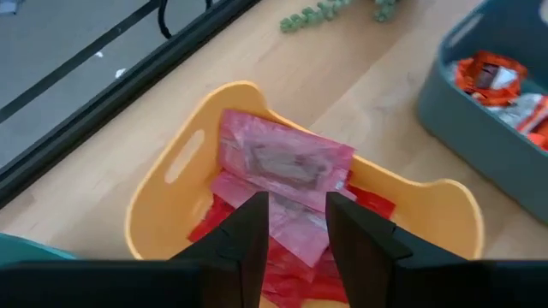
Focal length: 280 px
[INFO] wrist frame vert delta from the gripper axis to the red candy seen at (282, 274): Down 4.1 inches
[INFO] gap fingertips the pale pink packet seen at (282, 162): 4.6 inches
[INFO] the red candy seen at (282, 274) z-depth: 8.5 inches
[INFO] the red candy seen at (282, 274) offset left or right of the jaws: Left 0.2 inches
